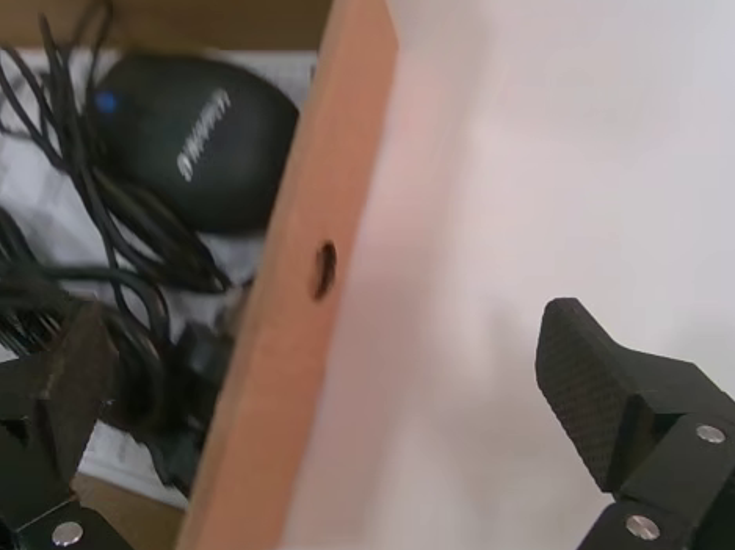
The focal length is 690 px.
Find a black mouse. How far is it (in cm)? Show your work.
Position in the image: (191, 118)
Endpoints: (166, 204), (210, 60)
Size in pixels = sqrt((210 - 166)^2 + (204 - 60)^2) = 151 px
True size: about 5.4 cm
Distance = focal length * true size / size in pixels = 690 * 5.4 / 151 = 24.7 cm
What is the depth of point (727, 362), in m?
0.189
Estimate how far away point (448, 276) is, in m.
0.225
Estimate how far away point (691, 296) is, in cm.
19.7
